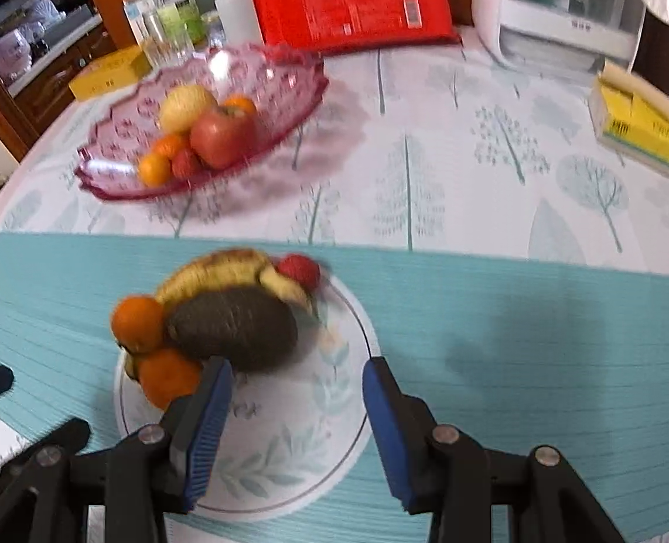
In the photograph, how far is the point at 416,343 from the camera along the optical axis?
0.238 meters

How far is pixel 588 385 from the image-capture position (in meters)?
0.203

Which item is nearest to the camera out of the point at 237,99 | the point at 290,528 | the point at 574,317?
the point at 290,528

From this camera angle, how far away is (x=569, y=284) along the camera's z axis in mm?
245

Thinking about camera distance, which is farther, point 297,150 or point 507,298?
point 297,150

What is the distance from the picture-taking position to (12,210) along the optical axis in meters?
0.384

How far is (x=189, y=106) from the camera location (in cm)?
32.3

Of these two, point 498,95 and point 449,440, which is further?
point 498,95

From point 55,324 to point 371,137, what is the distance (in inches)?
14.67

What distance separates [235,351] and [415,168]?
23.2cm

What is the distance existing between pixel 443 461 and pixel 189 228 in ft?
0.980

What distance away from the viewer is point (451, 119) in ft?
1.169

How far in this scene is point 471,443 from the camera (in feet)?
0.249

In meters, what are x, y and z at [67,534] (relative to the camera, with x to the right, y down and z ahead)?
(-0.049, 0.052, 0.040)

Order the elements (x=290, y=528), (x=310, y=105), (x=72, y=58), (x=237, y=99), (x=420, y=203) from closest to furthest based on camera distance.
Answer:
(x=290, y=528), (x=310, y=105), (x=420, y=203), (x=237, y=99), (x=72, y=58)

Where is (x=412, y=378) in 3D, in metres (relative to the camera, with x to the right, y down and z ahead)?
(0.052, 0.070, 0.225)

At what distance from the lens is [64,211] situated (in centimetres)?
35.5

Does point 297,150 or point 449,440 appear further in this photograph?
point 297,150

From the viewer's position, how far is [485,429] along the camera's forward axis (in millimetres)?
201

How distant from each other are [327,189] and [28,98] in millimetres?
1473

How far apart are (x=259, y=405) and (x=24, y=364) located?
0.260m

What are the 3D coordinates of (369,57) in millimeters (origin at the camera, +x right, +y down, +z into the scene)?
(58, -309, 450)

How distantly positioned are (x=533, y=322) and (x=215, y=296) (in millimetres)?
222
